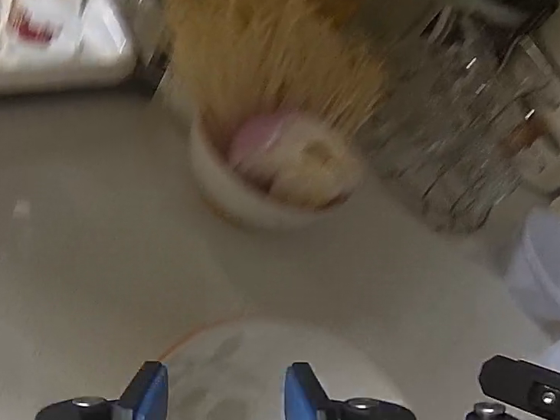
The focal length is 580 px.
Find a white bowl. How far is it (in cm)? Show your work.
Pixel: (240, 202)
Edges: (189, 154), (307, 224)
Span in the image = √((307 − 189)² + (224 − 154)²) = 137 px
Physical span ≈ 8.7 cm
Distance from the camera = focal length × physical span / span in the image = 580 × 8.7 / 137 = 36.8 cm
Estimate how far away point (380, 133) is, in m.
0.500
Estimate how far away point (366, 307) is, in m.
0.410
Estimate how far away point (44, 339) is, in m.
0.295
